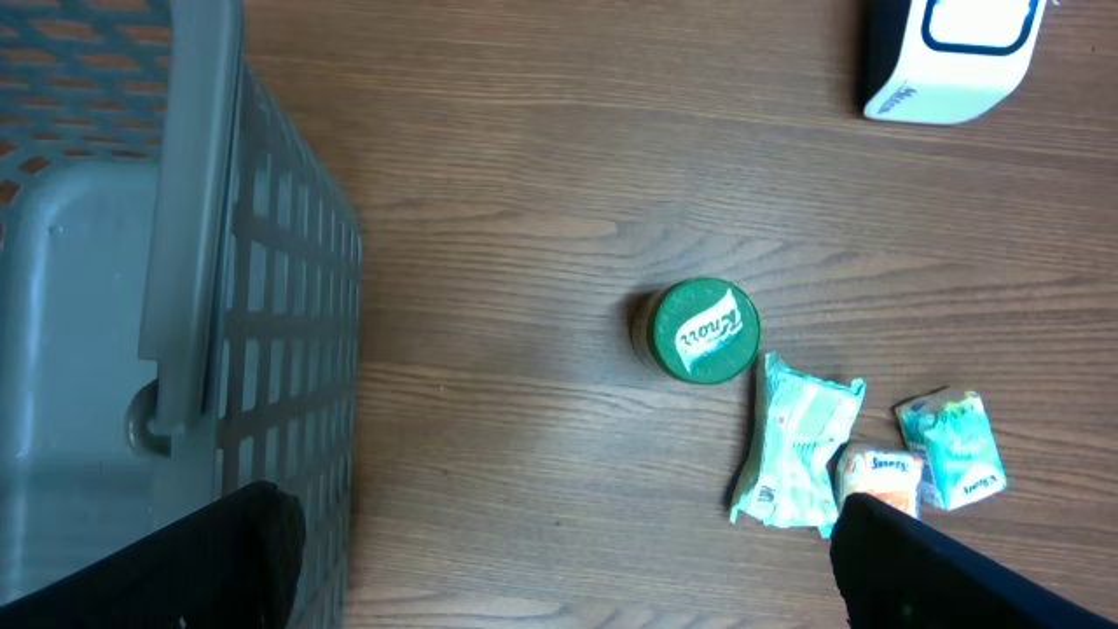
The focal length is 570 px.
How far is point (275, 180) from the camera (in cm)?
21.8
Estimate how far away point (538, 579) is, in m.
0.416
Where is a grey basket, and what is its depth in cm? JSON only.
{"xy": [180, 235], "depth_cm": 14.8}
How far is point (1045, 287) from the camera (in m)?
0.435
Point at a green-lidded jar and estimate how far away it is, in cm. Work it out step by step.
Pixel: (696, 325)
Edges: (697, 280), (697, 383)
Size in pixels = 383 - 280 = 103 px
Actual size ~ 6.1 cm
Distance from the camera = focal length * actual size / size in pixels = 570 * 6.1 / 103 = 33.8 cm
